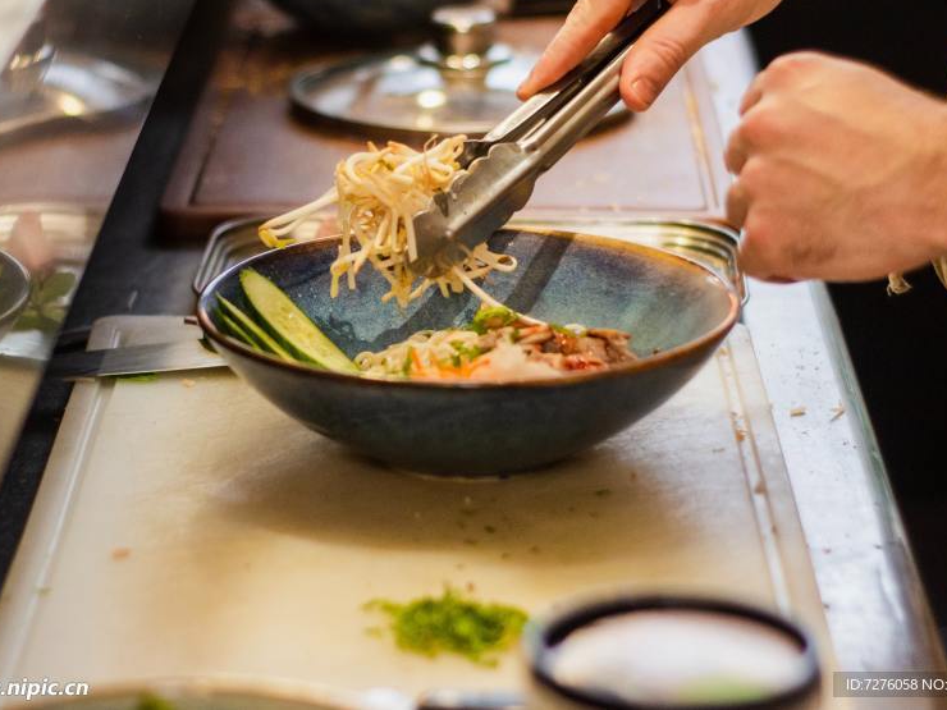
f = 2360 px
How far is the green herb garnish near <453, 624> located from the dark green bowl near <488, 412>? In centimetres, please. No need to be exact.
Approximately 9 cm.

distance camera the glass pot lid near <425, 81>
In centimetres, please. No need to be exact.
Approximately 151 cm.

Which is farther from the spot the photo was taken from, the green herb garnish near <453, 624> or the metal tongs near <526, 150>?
I think the metal tongs.

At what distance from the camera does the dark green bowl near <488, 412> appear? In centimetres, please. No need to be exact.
Maybe 97 cm.

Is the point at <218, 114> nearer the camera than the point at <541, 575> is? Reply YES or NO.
NO

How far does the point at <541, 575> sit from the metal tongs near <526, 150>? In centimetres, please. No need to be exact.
Straight line: 21 cm.

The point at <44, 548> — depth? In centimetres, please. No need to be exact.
That's 98 cm.

